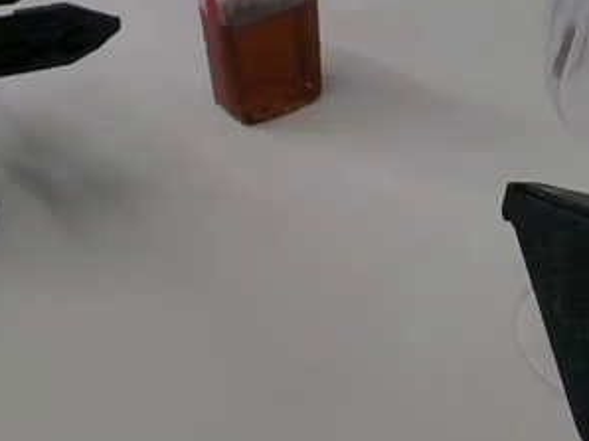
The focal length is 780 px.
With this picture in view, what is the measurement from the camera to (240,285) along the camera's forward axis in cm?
33.7

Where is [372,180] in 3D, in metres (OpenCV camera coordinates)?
(0.036, -0.019, 0.390)

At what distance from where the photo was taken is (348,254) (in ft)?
1.15

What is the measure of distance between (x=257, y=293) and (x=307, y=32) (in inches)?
5.57

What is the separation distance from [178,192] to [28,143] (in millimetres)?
101

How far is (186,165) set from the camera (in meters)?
0.41

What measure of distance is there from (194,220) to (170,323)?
0.07 m

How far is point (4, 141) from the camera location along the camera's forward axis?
424 millimetres

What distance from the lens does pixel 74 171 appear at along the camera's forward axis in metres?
0.41

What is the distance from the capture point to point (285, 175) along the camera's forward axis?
398 mm

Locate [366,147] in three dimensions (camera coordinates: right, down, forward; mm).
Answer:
(36, -38, 411)

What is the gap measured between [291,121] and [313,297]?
13.2 centimetres

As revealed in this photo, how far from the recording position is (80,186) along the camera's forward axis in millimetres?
395

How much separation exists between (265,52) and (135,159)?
9.1cm

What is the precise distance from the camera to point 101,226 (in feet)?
1.22

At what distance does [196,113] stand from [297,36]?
0.265 feet

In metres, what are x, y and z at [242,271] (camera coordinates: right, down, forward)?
(-0.024, 0.022, 0.345)

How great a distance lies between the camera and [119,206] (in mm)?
382
